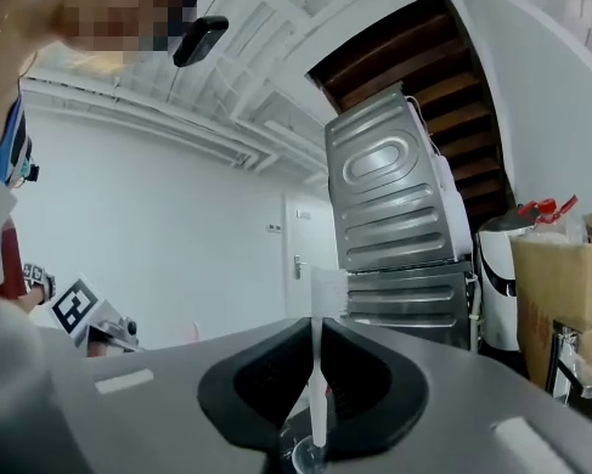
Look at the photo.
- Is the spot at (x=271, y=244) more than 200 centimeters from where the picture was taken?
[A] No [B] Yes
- [B] Yes
